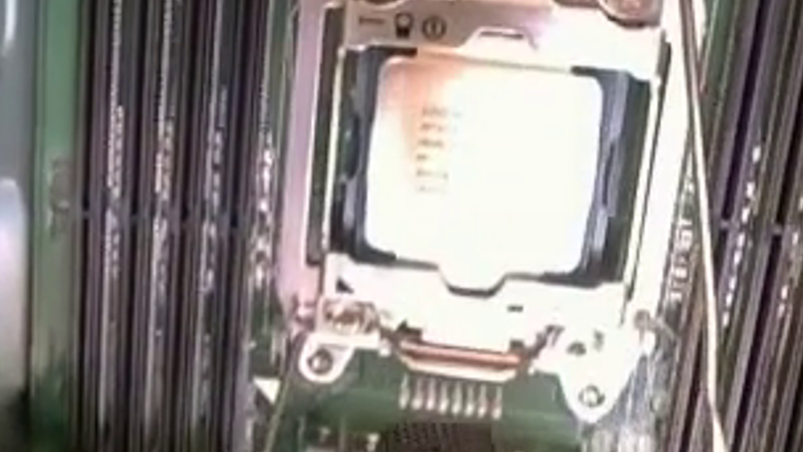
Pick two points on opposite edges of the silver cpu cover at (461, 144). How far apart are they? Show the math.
Physical size ≈ 7.6 cm
Edges: (289, 127), (686, 168)
Size in pixels = √((686 - 289)² + (168 - 127)²) = 399 px
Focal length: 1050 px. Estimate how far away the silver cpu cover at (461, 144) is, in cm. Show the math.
Distance from the camera = focal length × physical size / size in pixels = 1050 × 7.6 / 399 = 20.0 cm
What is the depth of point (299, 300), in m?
0.212
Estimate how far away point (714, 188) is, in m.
0.198
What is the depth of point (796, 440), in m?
0.207
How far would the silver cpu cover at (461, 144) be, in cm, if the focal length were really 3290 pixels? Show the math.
Distance from the camera = focal length × physical size / size in pixels = 3290 × 7.6 / 399 = 62.7 cm
